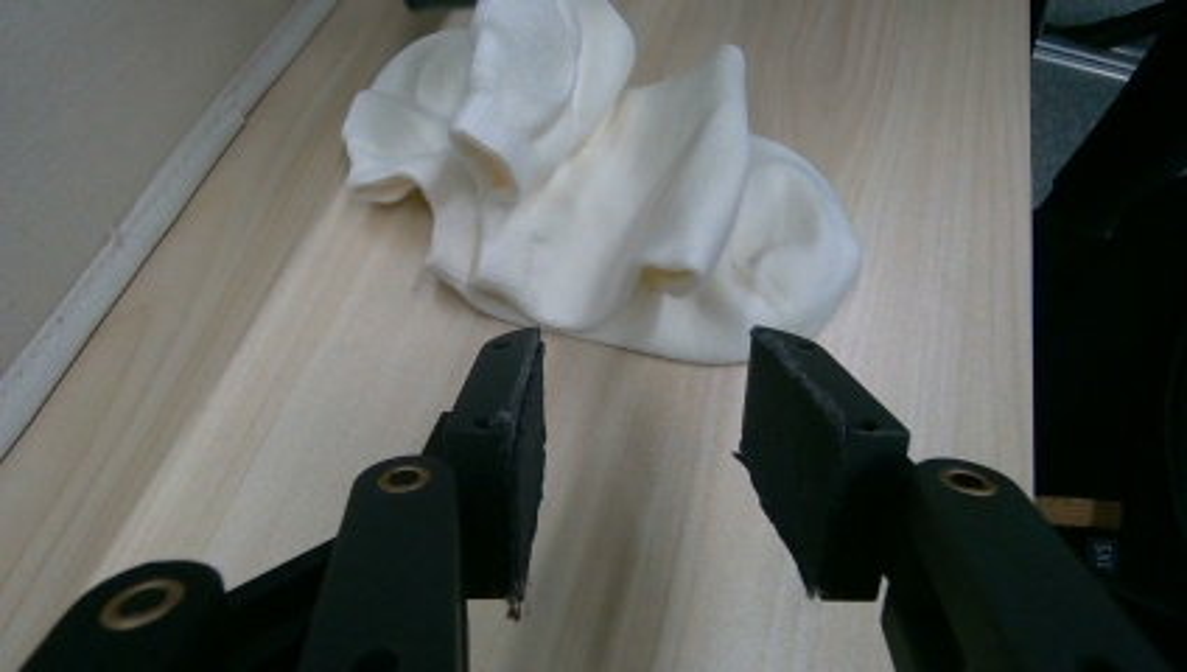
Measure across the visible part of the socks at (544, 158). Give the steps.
True span ≈ 15.1 cm
Endpoints: (348, 114), (850, 228)
Span in pixels = sqrt((850 - 348)^2 + (228 - 114)^2) = 515 px
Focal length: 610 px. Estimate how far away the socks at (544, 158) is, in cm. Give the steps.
Distance from the camera = focal length * true span / span in pixels = 610 * 15.1 / 515 = 17.9 cm
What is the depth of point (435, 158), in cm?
17.3
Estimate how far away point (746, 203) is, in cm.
18.2
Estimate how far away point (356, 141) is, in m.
0.178
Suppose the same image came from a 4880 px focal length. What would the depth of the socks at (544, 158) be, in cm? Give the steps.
Distance from the camera = focal length * true span / span in pixels = 4880 * 15.1 / 515 = 143.1 cm
